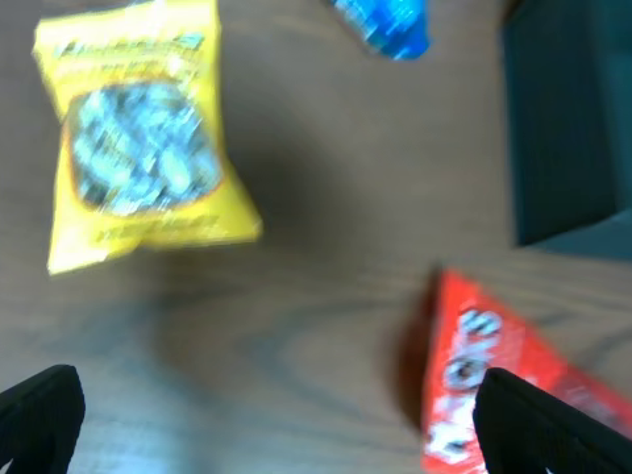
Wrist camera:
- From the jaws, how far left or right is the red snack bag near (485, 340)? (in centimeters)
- right by 11.9 centimeters
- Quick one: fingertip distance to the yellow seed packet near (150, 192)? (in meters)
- 0.159 meters
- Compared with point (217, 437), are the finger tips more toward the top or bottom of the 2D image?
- top
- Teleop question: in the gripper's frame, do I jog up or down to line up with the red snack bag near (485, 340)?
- down
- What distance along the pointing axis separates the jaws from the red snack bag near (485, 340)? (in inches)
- 4.7 inches
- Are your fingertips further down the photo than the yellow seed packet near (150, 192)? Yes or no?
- yes
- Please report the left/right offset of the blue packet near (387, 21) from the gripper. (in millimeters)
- right by 76 millimeters
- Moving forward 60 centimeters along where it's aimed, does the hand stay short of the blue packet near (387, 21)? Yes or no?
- no
